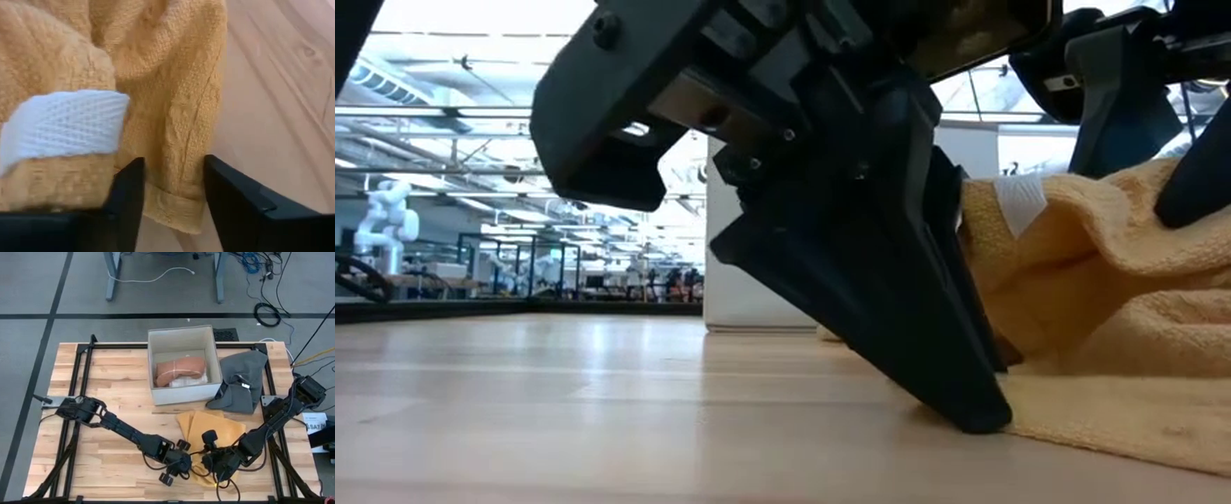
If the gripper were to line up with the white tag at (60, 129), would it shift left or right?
Left.

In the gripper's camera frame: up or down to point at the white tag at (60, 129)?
Up.

